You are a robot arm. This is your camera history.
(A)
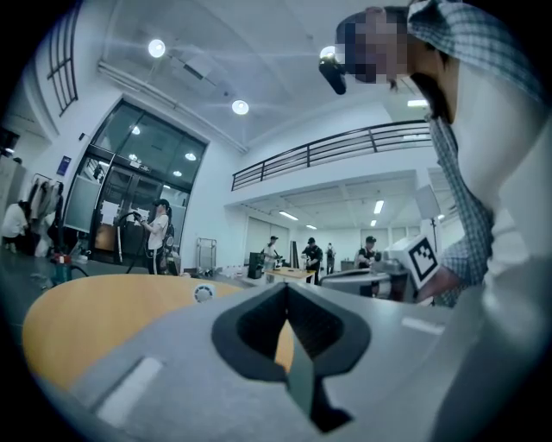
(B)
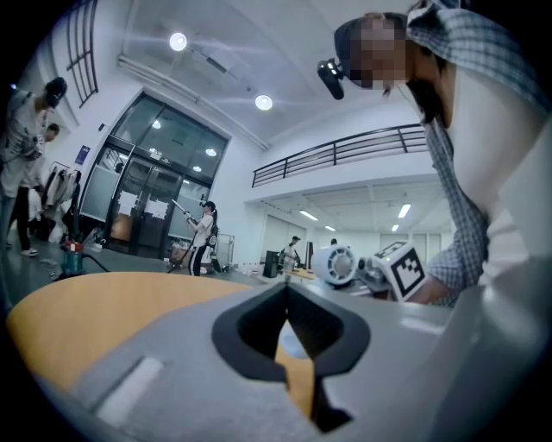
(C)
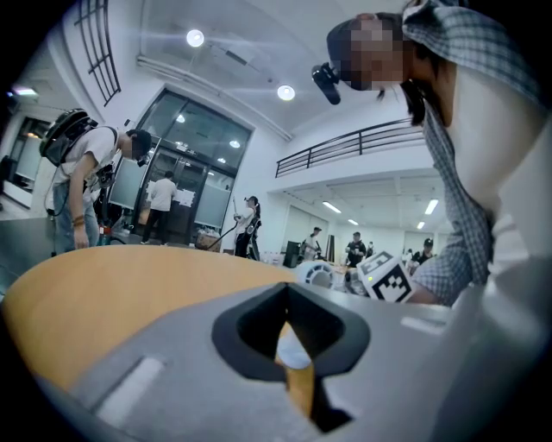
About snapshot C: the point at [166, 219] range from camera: 1.95 meters.
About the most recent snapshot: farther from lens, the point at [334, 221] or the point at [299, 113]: The point at [334, 221].
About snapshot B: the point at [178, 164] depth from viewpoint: 2.04 meters.
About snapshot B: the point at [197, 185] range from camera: 2.42 meters.
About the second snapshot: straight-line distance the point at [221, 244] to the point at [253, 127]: 2.78 meters.
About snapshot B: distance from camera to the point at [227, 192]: 2.64 meters.
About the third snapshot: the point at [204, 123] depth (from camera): 2.15 meters.
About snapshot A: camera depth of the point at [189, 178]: 2.45 meters.
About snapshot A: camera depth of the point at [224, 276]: 2.39 meters.
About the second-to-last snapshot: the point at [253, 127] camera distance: 2.75 meters.
